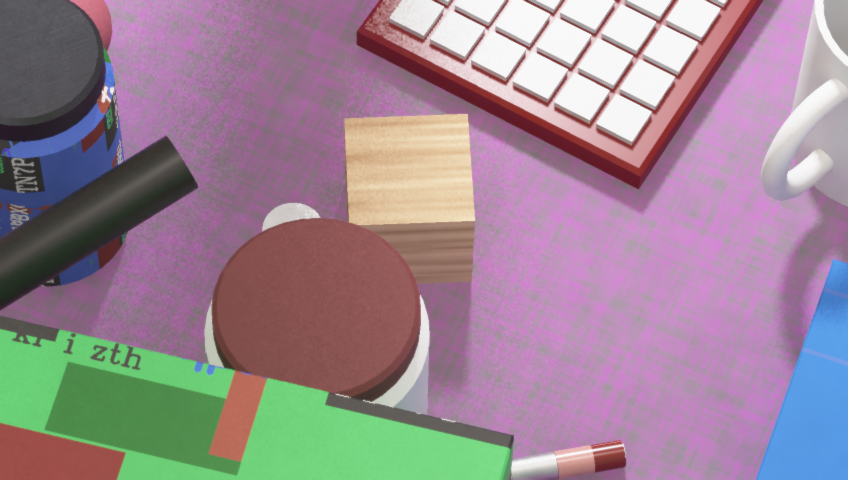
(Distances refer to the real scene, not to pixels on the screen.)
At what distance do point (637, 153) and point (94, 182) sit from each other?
239 mm

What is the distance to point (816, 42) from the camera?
125.4cm

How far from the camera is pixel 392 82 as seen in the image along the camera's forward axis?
4.393 feet

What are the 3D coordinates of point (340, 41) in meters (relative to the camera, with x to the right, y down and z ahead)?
(-0.034, -0.080, 1.348)

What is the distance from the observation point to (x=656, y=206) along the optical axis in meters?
1.312

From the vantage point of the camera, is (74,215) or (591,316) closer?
(74,215)

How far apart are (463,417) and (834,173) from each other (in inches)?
6.91

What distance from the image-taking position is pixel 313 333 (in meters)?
1.154

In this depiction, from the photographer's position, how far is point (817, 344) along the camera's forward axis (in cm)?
125.5

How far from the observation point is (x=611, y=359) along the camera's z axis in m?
1.278

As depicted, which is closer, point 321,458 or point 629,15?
point 321,458

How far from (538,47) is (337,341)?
8.72 inches

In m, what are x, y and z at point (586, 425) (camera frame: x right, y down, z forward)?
(0.062, 0.070, 1.264)

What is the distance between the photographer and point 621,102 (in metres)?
1.316

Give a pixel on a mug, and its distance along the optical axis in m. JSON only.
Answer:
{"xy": [816, 115], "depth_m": 1.242}

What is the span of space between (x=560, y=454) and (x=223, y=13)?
0.242 metres

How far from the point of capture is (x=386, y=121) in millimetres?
1274

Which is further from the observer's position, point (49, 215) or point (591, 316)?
point (591, 316)
